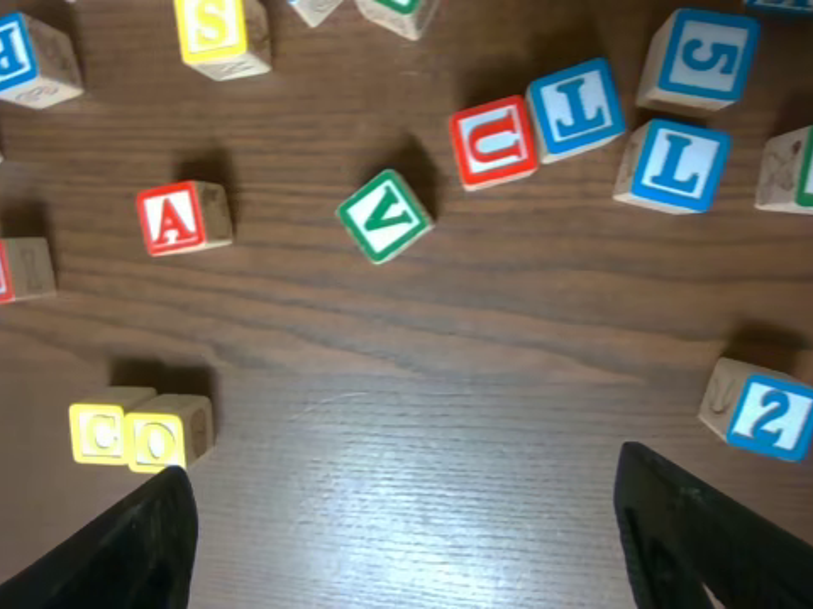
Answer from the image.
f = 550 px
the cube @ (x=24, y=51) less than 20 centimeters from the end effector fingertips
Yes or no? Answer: No.
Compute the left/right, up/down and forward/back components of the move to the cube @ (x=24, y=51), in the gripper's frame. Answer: Left by 16.7 centimeters, then up by 7.2 centimeters, then forward by 19.8 centimeters.
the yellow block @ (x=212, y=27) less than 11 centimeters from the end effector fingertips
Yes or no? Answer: No.
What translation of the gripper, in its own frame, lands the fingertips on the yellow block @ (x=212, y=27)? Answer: Left by 7.6 centimeters, then up by 8.1 centimeters, then forward by 18.6 centimeters.
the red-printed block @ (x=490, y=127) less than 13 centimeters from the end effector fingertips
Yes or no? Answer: No.
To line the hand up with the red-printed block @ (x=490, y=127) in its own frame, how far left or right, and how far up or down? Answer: Right by 3.9 centimeters, then up by 4.4 centimeters.
